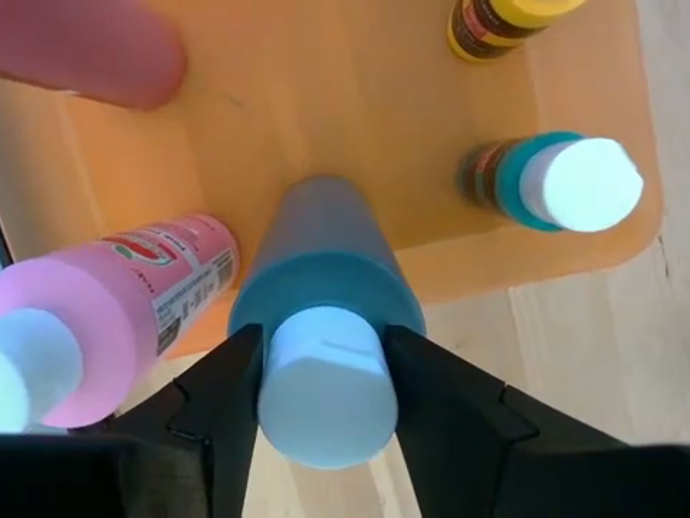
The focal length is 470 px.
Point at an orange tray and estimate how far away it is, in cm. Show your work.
Location: (391, 144)
Edge pixels: (15, 210), (644, 79)
Apparent size = √((644 - 15)² + (210 - 79)²) = 642 px
Physical size ≈ 33.0 cm
Depth = focal length × physical size / apparent size = 470 × 33.0 / 642 = 24.2 cm
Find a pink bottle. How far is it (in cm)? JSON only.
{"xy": [88, 324], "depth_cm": 12.1}
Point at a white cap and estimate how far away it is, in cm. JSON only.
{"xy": [327, 389], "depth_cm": 8.4}
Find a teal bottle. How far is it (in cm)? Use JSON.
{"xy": [555, 182], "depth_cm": 13.4}
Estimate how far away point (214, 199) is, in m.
0.252
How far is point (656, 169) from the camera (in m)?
0.219
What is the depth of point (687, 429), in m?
0.242
